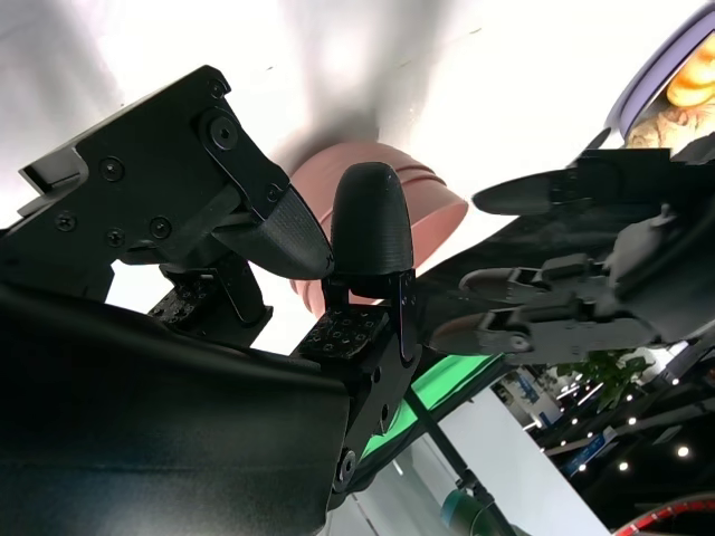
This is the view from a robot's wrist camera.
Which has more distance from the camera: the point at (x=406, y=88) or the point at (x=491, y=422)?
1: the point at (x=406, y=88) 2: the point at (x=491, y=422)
2: the point at (x=491, y=422)
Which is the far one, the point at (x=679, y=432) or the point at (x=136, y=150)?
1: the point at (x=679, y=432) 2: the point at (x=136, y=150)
1: the point at (x=679, y=432)
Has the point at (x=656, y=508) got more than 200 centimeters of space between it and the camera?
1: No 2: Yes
2: Yes
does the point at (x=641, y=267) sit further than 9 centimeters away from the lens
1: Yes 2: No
1: Yes
